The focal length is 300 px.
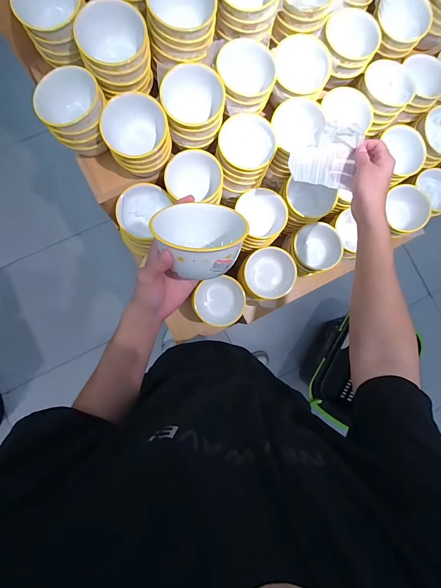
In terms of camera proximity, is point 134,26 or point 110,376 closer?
point 110,376

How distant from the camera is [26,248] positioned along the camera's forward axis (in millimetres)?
1720

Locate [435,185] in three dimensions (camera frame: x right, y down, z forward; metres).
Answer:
(0.572, -0.288, 0.785)

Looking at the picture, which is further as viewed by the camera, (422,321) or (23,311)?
(422,321)

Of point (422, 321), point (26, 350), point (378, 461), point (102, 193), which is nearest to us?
point (378, 461)

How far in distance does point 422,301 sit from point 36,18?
213.2 cm

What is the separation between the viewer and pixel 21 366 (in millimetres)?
1590

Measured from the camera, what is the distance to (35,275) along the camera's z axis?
158.7 cm

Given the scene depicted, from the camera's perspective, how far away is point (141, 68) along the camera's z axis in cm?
53.4

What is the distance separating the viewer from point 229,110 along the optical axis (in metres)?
0.59

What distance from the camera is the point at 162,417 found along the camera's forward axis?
37.3cm

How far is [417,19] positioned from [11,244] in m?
1.96

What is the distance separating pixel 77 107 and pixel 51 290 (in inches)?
49.69

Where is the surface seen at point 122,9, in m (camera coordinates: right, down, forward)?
(-0.170, -0.496, 0.515)

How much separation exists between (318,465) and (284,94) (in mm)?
667

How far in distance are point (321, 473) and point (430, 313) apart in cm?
195.1

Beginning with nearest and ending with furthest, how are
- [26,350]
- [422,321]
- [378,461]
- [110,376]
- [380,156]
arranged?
[378,461] < [110,376] < [380,156] < [26,350] < [422,321]

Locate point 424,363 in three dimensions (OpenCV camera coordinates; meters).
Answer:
(1.366, 0.463, 1.978)

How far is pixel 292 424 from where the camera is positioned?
39.5 cm

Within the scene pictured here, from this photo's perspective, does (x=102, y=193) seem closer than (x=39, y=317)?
Yes

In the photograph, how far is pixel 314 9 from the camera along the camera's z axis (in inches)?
22.51

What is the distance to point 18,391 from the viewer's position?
5.175ft

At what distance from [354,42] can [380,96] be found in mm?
137
